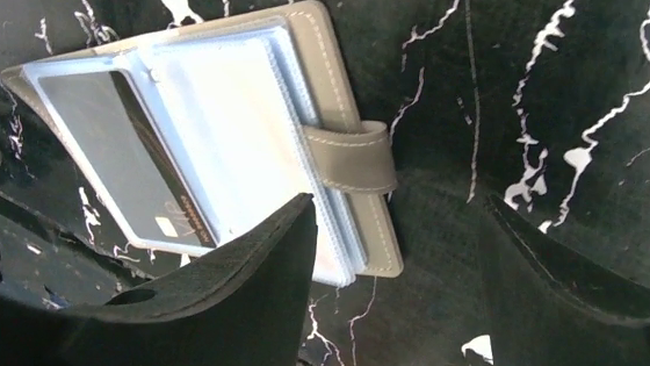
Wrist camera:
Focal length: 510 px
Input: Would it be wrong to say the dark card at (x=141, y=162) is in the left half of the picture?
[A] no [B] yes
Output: A
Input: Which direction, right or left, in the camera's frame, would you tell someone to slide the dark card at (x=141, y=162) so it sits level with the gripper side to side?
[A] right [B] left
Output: A
